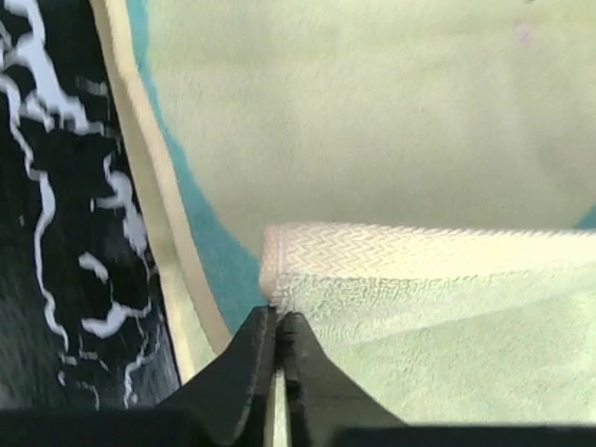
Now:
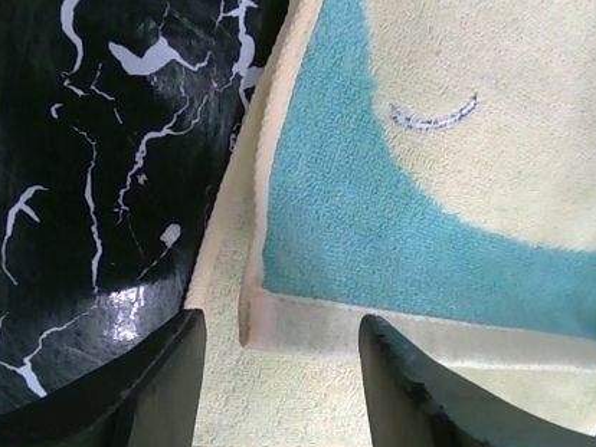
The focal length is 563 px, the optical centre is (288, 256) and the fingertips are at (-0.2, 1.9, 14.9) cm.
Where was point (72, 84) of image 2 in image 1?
[67, 356]
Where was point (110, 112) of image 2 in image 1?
[98, 366]
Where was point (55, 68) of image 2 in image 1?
[54, 354]
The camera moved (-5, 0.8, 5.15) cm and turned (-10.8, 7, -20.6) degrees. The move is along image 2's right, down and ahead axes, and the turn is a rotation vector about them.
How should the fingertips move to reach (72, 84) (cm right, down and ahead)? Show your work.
In image 1: (67, 356)
Lens distortion: small
With the camera's turn undone = (67, 356) rotated by (10.8, -7, 20.6) degrees = (-18, 152)
Shift in x = -18 - 72 = -90 px
Pixels from centre = -18 - 288 = -306 px
Depth = (focal length * move right - pixels from centre * move ahead) / shift = (563 * (-5) - (-306) * 5.15) / (-90) = (-2815 - (-1575.9)) / (-90) = -1239.1 / (-90) = 13.8 cm
Right of the camera = (x - centre x) * depth / focal length = (72 - 288) * 13.8 / 563 = -5.3 cm
Down from the camera = (y - centre y) * depth / focal length = (84 - 256) * 13.8 / 563 = -4.2 cm
From the fingertips = (right, down, depth) - fingertips = (-5.3, -4.2, 13.8) - (-0.2, 1.9, 14.9) = (-5.1, -6.1, -1.1) cm
If I closed now, would that point be between the fingertips? no
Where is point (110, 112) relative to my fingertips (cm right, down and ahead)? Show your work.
In image 1: (98, 366)
Lens distortion: small
With the camera's turn undone = (98, 366) rotated by (10.8, -7, 20.6) degrees = (12, 174)
Shift in x = 12 - 110 = -98 px
Pixels from centre = 12 - 288 = -276 px
Depth = (focal length * move right - pixels from centre * move ahead) / shift = (563 * (-5) - (-276) * 5.15) / (-98) = (-2815 - (-1421.4)) / (-98) = -1393.6 / (-98) = 14.2 cm
Right of the camera = (x - centre x) * depth / focal length = (110 - 288) * 14.2 / 563 = -4.5 cm
Down from the camera = (y - centre y) * depth / focal length = (112 - 256) * 14.2 / 563 = -3.6 cm
From the fingertips = (right, down, depth) - fingertips = (-4.5, -3.6, 14.2) - (-0.2, 1.9, 14.9) = (-4.3, -5.5, -0.7) cm
If I closed now, would that point be between the fingertips? no
